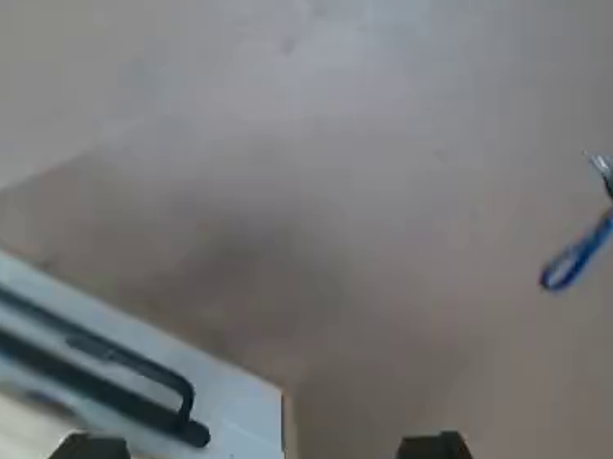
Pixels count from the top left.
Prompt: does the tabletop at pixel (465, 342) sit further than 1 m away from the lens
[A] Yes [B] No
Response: B

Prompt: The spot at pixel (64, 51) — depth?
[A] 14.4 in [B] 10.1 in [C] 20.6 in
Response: C

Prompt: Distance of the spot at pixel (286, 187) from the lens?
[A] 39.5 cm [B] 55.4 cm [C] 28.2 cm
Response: B

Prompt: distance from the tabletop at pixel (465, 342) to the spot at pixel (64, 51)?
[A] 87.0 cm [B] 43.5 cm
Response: B

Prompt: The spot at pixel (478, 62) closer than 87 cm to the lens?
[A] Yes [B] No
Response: A

